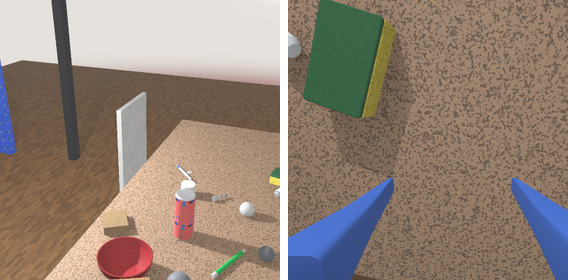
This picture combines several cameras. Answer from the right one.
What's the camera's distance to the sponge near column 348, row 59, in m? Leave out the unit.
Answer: 0.210
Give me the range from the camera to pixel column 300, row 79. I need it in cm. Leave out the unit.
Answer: 26.6
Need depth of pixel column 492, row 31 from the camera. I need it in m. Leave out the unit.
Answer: 0.202
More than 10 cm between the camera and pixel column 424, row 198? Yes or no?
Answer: yes
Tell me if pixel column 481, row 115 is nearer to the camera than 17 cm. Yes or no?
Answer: no
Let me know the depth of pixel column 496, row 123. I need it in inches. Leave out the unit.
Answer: 8.5
